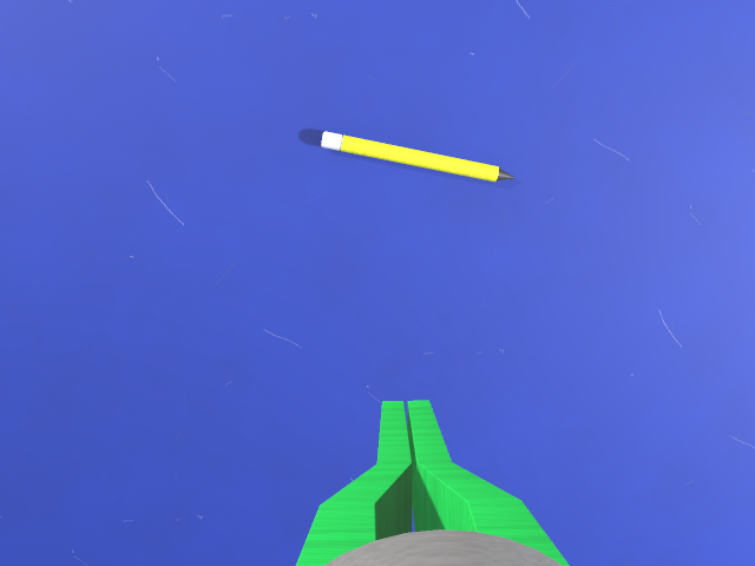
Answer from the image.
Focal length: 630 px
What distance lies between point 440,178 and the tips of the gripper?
approx 10.2 inches
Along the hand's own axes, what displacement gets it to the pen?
Looks like 0.8 inches to the right, 2.0 inches up and 9.5 inches forward.
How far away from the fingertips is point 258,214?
10.2 inches from the fingertips.
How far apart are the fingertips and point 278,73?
approx 10.9 inches
